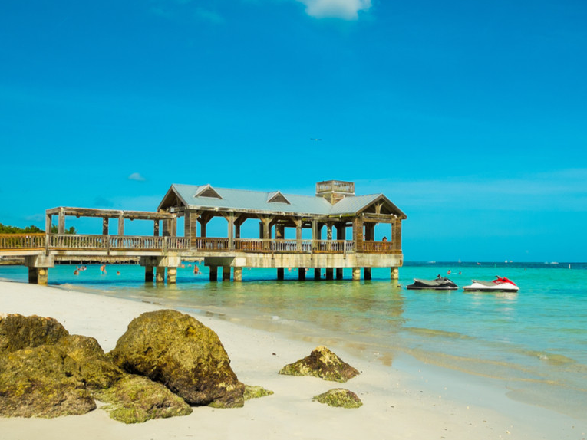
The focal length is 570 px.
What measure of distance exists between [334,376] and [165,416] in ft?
10.3

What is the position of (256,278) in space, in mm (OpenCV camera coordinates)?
(-3186, 5100, 49594)

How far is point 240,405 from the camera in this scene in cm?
681

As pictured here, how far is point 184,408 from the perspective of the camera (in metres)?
6.37

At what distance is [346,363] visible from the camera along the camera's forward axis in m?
9.34

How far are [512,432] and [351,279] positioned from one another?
44.8 meters

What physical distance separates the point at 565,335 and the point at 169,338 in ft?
44.1

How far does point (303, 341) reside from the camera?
13115 mm

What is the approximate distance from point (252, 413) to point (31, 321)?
300cm

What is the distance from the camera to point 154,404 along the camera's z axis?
6.17 metres

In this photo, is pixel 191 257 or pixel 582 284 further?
pixel 582 284

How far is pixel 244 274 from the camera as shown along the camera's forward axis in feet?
200

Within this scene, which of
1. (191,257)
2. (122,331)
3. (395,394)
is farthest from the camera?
(191,257)

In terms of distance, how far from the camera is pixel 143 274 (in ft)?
213

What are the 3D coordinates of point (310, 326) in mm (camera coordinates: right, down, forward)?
(486, 3087, 16461)

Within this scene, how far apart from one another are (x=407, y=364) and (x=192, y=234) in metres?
26.8

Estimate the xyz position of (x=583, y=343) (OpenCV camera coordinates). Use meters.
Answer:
(7.50, 3.19, 14.74)

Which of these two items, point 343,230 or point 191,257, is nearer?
point 191,257

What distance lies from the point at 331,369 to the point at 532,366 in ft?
16.0

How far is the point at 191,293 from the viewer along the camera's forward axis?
95.8 ft

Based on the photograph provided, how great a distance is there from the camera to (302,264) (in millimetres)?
40666

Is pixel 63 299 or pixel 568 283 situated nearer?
pixel 63 299

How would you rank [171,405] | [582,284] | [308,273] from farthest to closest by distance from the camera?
[308,273], [582,284], [171,405]
